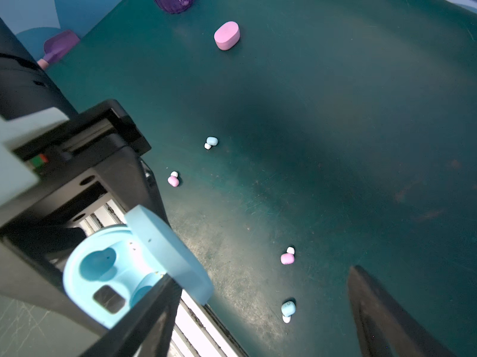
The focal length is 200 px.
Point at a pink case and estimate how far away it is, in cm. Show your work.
Location: (226, 36)
Edges: (217, 45), (238, 25)
Apparent size = √((238 − 217)² + (45 − 25)²) = 29 px
Real size ≈ 6.2 cm
Depth = focal length × real size ÷ apparent size = 200 × 6.2 ÷ 29 = 42.8 cm
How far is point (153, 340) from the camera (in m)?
0.080
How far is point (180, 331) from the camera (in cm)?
32.2
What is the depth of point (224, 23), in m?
0.444
